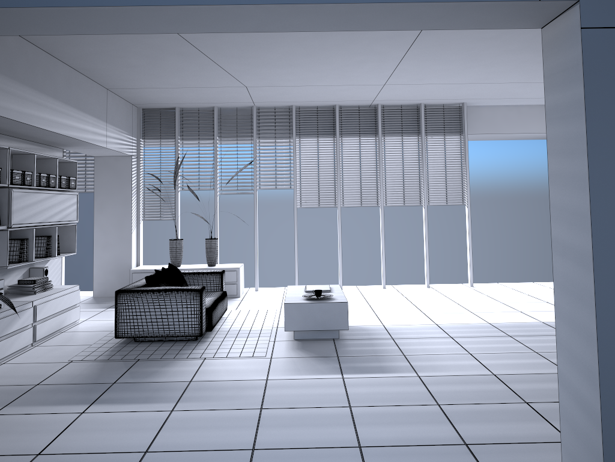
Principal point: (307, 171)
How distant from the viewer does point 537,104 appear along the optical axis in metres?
9.22

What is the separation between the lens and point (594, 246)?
2.56 m

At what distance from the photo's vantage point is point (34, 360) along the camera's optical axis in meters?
4.87

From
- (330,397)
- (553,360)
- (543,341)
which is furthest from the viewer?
(543,341)

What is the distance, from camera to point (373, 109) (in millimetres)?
8971

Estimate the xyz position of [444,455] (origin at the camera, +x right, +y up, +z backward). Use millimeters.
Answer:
(747, -1539, -2883)

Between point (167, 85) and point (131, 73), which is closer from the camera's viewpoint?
point (131, 73)

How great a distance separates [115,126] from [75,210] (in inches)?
55.5

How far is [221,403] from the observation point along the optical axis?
3.70 meters

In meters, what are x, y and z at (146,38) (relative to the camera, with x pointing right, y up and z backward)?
(-1.60, 1.33, -5.26)

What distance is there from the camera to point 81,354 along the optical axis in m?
5.03

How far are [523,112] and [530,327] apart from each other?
4569 mm

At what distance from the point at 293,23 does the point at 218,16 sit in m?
0.35

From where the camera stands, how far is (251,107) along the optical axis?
8962mm

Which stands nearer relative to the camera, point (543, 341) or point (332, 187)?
point (543, 341)

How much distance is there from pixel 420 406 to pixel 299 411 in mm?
816

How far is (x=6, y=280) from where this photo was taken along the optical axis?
5.91 metres

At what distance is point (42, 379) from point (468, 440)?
3325mm

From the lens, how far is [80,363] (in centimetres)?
475

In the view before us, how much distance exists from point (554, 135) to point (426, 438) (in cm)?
188

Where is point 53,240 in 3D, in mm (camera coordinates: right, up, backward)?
(-3129, -846, -6511)

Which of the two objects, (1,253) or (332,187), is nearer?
(1,253)

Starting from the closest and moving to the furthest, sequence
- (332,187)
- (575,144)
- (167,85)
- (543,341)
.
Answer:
(575,144)
(543,341)
(167,85)
(332,187)
